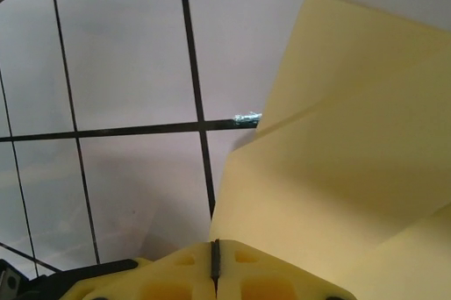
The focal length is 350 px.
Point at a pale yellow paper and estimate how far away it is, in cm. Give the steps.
Location: (323, 189)
Edges: (336, 105), (397, 233)
Size in pixels = √((397 − 336)² + (233 − 105)²) = 142 px
Real size ≈ 4.1 cm
Depth = focal length × real size ÷ size in pixels = 350 × 4.1 ÷ 142 = 10.1 cm
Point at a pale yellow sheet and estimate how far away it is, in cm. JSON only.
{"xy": [422, 285], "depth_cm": 9.7}
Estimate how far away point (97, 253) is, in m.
0.212
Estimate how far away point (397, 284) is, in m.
0.101
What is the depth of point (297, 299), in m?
0.065
